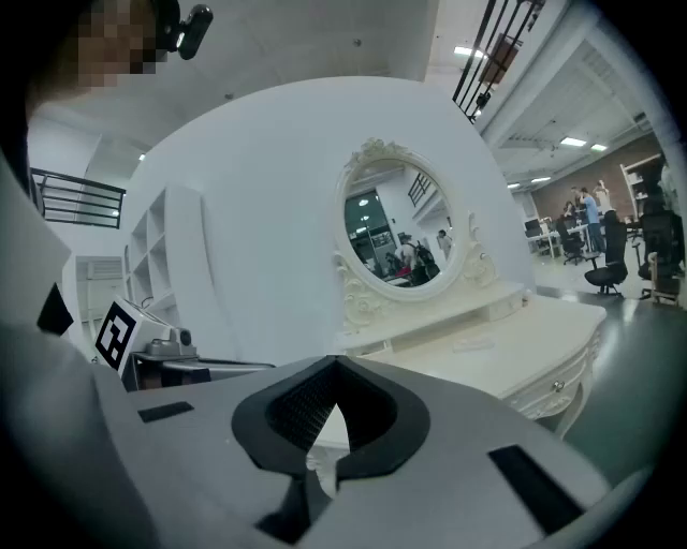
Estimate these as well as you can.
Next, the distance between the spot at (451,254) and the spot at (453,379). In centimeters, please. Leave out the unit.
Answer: 47.8
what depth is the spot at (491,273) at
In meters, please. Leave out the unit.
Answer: 0.534
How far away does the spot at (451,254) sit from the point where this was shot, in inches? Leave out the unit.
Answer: 23.3
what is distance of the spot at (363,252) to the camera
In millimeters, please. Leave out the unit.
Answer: 669
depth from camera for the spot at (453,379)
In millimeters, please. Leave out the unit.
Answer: 311
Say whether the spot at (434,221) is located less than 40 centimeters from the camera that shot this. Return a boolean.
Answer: false
